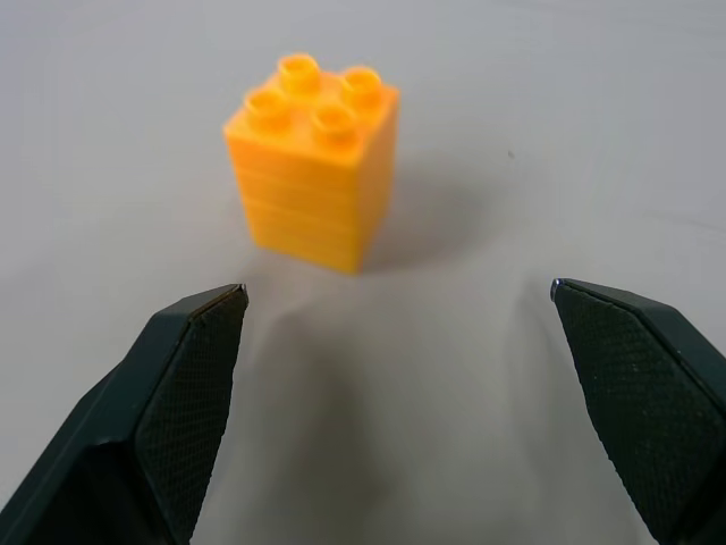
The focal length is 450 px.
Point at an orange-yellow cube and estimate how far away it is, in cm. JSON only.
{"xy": [311, 135], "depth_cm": 9.7}
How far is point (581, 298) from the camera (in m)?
0.088
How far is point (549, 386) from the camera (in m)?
0.104
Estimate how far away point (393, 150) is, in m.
0.117
